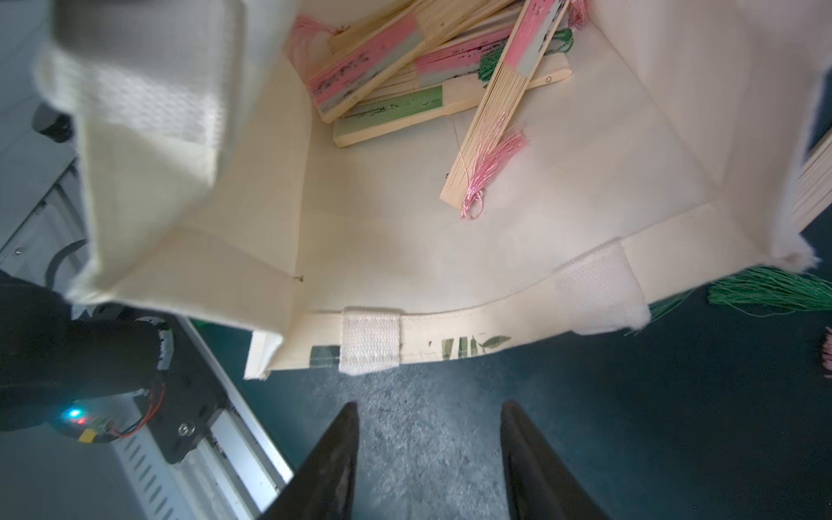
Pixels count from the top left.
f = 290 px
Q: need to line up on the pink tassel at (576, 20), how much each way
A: 12.4 cm to the right and 14.1 cm up in the gripper's own frame.
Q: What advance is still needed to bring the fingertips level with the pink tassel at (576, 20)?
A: Approximately 22.4 cm.
